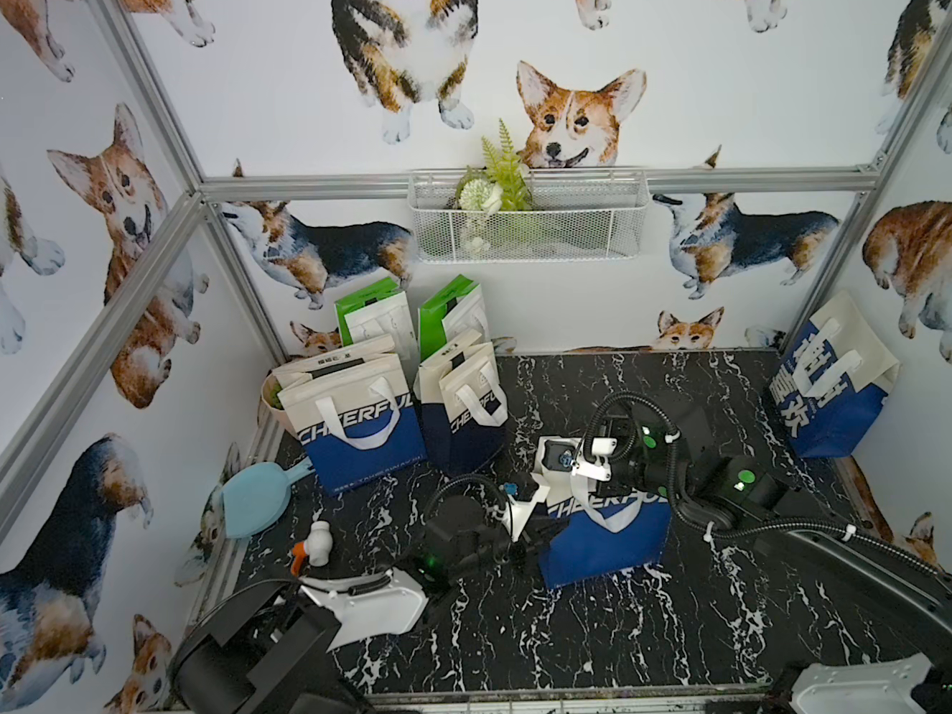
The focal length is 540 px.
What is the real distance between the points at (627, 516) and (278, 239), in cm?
82.5
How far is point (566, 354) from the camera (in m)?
1.272
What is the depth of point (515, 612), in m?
0.873
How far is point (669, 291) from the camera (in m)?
1.159
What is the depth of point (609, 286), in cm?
115.2
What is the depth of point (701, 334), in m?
1.251
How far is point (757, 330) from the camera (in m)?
1.249
